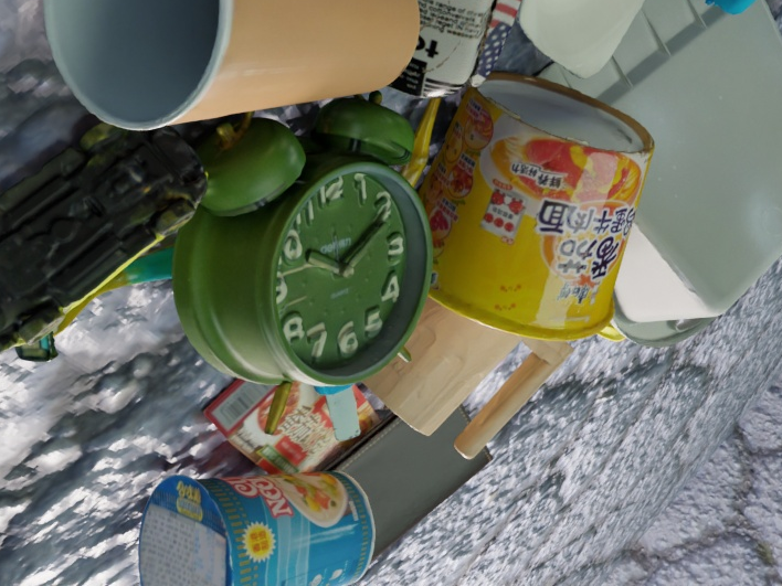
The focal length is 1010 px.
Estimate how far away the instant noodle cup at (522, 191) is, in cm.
57.4
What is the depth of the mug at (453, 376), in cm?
65.6
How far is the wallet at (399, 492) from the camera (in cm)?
70.2
